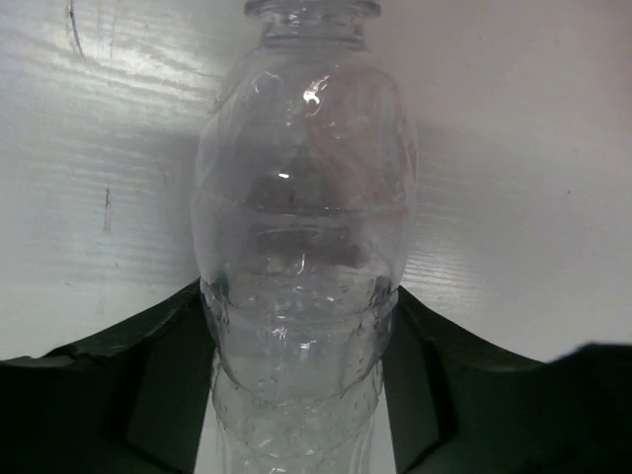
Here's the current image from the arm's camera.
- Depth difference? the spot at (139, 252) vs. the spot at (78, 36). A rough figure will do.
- 3 centimetres.
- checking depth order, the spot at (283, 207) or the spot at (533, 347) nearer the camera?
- The spot at (283, 207).
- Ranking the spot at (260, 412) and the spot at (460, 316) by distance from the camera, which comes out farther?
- The spot at (460, 316).
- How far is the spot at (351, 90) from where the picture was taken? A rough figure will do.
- 12 centimetres.
